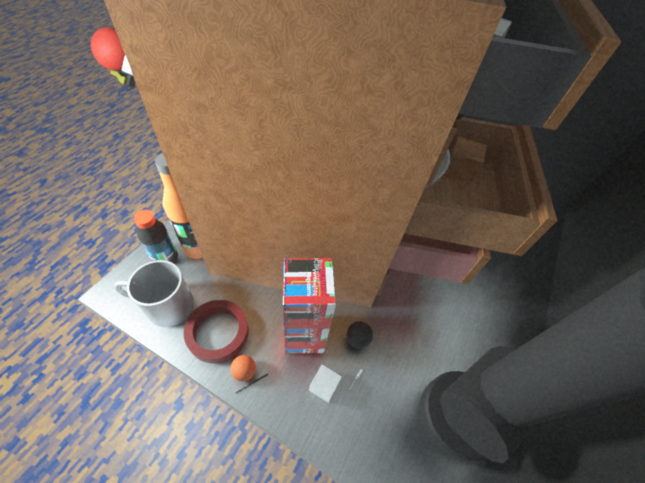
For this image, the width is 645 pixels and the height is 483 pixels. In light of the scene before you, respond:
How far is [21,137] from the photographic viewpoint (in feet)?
5.874

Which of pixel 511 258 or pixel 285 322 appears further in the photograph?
pixel 511 258

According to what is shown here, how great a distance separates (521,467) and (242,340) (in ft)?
1.537

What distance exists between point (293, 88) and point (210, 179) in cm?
18.2

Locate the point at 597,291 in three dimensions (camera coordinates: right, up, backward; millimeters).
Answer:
(440, -80, -549)

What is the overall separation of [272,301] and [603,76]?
0.747 meters

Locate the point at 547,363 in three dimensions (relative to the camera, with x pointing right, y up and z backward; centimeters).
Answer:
(20.3, -11.0, -30.9)

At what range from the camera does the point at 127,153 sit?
1782 millimetres

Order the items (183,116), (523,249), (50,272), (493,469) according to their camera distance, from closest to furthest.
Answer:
(183,116) → (523,249) → (493,469) → (50,272)

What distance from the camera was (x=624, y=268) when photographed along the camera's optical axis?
1.672 ft

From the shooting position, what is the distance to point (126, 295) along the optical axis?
0.593 m

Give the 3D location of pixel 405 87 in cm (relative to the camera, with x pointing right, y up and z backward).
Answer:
(7.3, 13.6, -30.2)

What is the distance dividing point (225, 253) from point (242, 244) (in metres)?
0.052

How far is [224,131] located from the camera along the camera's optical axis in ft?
1.242

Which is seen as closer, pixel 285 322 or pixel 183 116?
pixel 183 116

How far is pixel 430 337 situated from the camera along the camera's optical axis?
2.053 ft

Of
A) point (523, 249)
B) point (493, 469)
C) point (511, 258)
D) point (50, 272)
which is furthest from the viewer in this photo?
point (50, 272)

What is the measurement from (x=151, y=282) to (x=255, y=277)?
0.589 feet

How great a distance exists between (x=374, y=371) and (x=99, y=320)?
113.8 cm

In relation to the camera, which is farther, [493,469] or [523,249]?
[493,469]

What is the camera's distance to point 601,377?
0.265 metres

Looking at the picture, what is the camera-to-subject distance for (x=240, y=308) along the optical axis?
60.5cm

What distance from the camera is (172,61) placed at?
1.060ft
